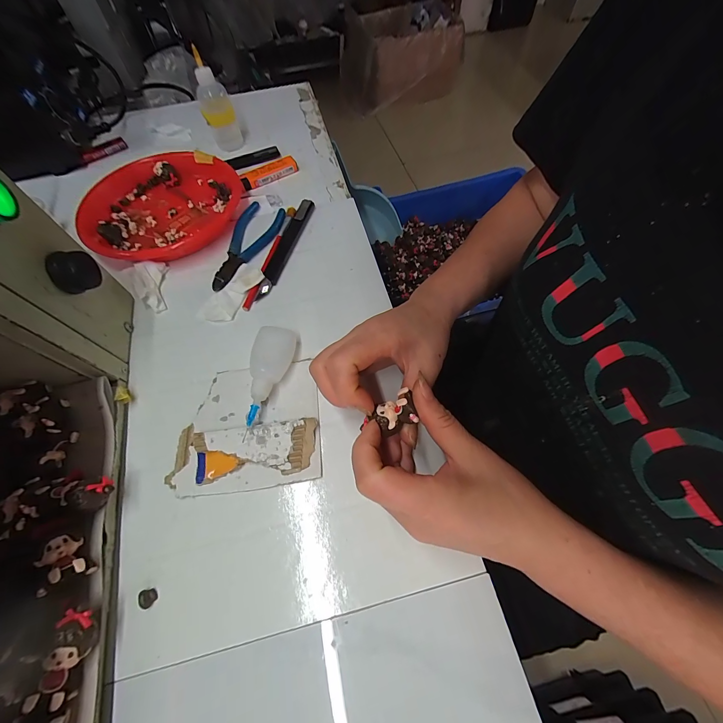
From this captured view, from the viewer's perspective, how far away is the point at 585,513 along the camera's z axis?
22.7cm

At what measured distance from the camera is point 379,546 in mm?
233

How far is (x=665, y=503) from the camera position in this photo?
0.525 feet

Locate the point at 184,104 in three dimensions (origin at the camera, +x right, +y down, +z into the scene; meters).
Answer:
(-0.274, -0.398, 0.500)

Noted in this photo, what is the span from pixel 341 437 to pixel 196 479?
11.7 centimetres

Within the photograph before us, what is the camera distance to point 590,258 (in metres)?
0.18

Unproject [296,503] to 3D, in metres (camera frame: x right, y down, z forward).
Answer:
(-0.050, 0.109, 0.247)

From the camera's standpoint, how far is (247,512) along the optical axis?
0.24 meters

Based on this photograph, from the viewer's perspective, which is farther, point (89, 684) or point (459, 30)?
point (459, 30)

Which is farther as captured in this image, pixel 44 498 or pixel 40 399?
pixel 40 399

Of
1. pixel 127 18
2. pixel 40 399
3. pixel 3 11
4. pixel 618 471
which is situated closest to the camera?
pixel 618 471

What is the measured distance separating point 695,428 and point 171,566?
0.32 meters

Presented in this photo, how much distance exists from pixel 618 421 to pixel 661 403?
0.080 feet

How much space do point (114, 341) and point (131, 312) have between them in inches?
1.65

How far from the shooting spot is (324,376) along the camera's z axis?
0.23 m

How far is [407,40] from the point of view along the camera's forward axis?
150.0 centimetres

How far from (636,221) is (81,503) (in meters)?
0.37

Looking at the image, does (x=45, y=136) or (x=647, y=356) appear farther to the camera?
(x=45, y=136)

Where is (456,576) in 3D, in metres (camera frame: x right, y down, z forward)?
(0.066, 0.149, 0.224)

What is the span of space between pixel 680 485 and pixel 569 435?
2.70 inches

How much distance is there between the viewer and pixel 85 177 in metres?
0.45

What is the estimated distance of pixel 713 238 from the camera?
141mm

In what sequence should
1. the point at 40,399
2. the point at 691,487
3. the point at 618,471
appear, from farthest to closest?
the point at 40,399 → the point at 618,471 → the point at 691,487
